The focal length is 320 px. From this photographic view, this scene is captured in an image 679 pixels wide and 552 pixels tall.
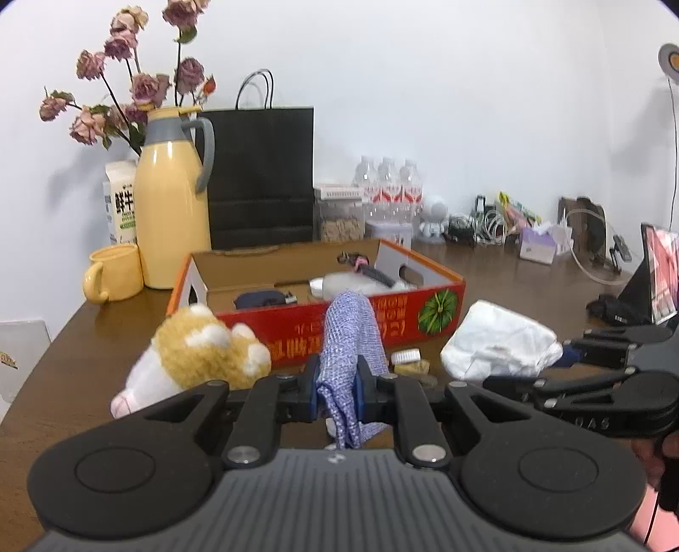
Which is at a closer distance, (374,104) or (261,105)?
(261,105)

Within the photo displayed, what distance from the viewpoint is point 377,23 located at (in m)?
0.644

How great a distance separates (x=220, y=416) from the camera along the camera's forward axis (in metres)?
0.083

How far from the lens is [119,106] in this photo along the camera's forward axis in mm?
458

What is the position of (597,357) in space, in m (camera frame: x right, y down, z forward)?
(0.203, 0.058, 0.181)

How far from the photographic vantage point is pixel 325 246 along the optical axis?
0.523 meters

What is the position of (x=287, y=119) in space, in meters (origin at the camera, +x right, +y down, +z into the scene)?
(-0.103, -0.341, 0.593)

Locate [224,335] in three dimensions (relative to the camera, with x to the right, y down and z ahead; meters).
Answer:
(-0.077, 0.035, 0.206)

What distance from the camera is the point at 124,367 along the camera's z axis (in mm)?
286

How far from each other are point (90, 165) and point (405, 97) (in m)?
0.847

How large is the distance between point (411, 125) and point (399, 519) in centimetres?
90.6

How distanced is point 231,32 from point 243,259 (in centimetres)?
59.0

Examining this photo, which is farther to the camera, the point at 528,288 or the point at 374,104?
the point at 374,104

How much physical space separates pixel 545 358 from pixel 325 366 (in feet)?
0.556

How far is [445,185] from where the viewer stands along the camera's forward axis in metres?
0.883

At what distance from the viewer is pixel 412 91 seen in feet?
2.459

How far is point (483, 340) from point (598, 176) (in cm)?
155.7

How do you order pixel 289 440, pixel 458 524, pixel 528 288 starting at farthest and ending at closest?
pixel 528 288, pixel 289 440, pixel 458 524

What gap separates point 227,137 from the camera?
0.580 m

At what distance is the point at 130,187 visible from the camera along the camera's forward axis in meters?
0.492

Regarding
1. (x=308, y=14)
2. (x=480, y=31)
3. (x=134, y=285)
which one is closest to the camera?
(x=134, y=285)

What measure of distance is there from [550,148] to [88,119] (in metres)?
1.412
